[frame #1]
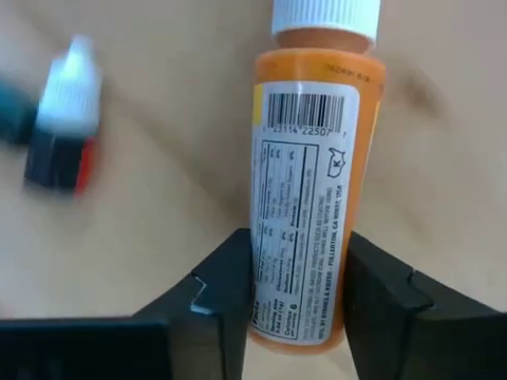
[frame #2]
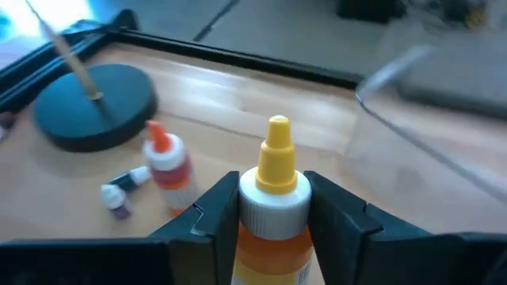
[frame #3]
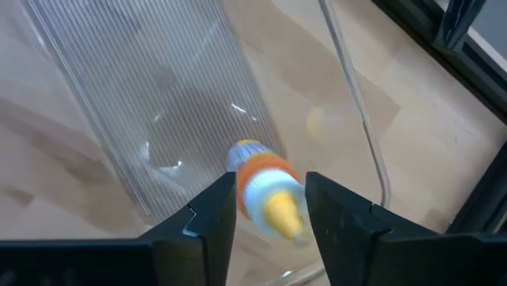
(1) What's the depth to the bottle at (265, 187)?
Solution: About 0.108 meters.
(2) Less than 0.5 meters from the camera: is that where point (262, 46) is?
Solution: Yes.
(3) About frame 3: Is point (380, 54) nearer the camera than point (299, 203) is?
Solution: No.
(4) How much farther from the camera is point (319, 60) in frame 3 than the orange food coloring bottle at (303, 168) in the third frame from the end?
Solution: 0.135 meters.
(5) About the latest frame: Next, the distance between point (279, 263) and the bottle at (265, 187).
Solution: About 0.148 meters.
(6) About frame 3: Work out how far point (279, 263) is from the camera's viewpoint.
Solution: About 0.226 meters.
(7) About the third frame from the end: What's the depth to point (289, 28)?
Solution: About 0.074 meters.
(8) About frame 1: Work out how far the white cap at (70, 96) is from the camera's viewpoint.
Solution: About 0.105 meters.
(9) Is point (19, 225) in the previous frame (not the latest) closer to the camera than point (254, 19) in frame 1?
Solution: No.
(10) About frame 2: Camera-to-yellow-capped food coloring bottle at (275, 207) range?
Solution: About 0.084 meters.
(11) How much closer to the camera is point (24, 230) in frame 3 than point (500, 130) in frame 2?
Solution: 0.166 meters.
